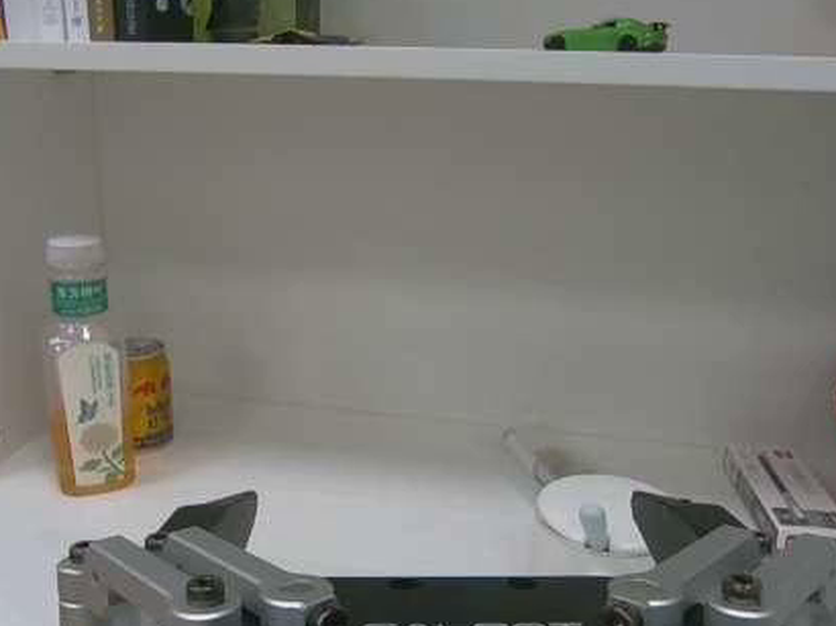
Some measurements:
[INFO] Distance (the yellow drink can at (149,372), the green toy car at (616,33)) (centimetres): 46.8
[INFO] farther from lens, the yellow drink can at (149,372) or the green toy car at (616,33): yellow drink can
